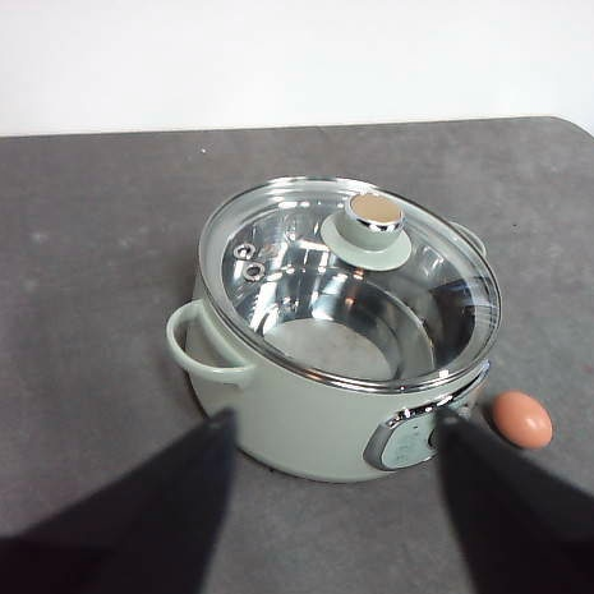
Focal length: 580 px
Euclidean the small brown-orange egg at (523, 420)–the sage-green pot at (299, 428) (meters):
0.225
the sage-green pot width, estimated (meters):
0.220
camera depth of the sage-green pot (meters):
0.395
